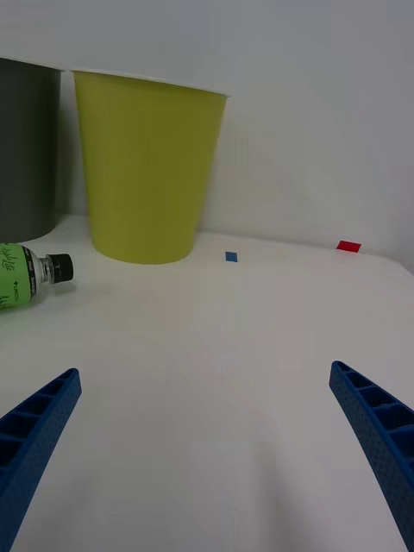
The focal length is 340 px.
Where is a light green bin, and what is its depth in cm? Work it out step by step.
Location: (147, 163)
Opposite edges: (121, 260), (151, 81)
Apparent span = sqrt((151 - 121)^2 + (260 - 81)^2) = 181 px
Real span ≈ 23.0 cm
Distance = focal length * real span / apparent span = 340 * 23.0 / 181 = 43.2 cm
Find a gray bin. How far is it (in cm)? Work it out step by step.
Location: (26, 147)
Opposite edges: (30, 65), (30, 239)
Apparent span = 239 - 65 = 174 px
Real span ≈ 22.6 cm
Distance = focal length * real span / apparent span = 340 * 22.6 / 174 = 44.2 cm
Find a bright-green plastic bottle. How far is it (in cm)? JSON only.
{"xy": [18, 272], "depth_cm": 32.0}
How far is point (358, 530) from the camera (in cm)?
20.4
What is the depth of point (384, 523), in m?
0.21
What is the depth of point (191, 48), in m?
0.49
